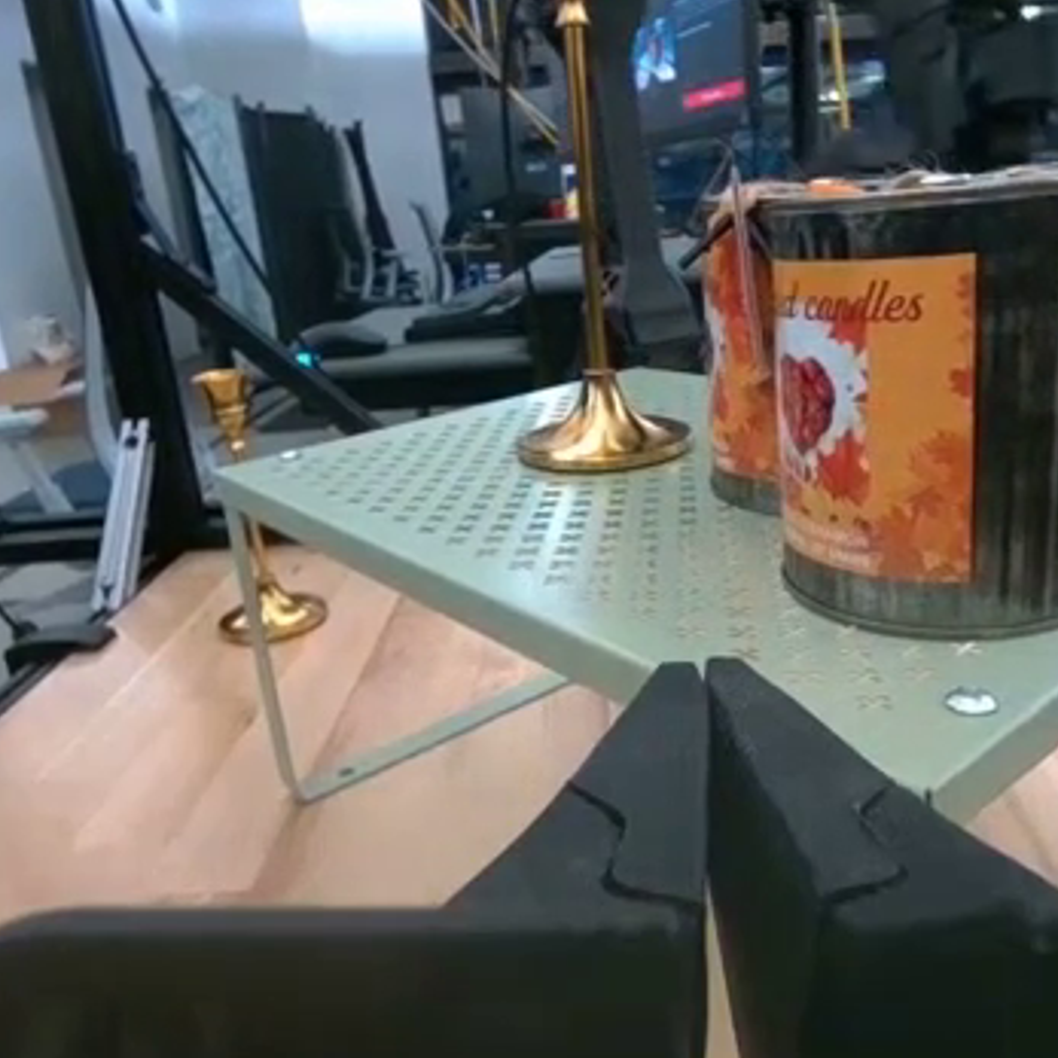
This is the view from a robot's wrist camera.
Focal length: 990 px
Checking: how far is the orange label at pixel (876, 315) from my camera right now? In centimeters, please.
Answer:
17.0 centimeters
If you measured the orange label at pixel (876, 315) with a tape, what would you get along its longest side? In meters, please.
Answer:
0.058 meters
